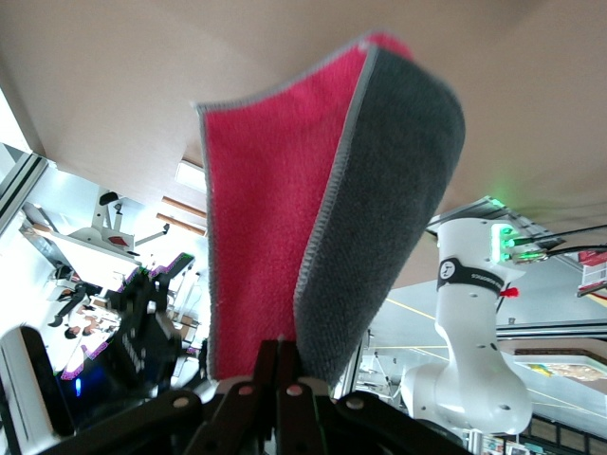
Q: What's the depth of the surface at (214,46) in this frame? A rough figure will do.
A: 53 centimetres
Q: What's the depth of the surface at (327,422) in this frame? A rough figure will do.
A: 11 centimetres
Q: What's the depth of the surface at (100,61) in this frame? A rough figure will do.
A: 62 centimetres
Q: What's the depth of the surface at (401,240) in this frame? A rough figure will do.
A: 17 centimetres
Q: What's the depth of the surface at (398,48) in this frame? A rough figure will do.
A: 19 centimetres
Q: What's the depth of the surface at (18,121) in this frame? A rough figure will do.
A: 90 centimetres
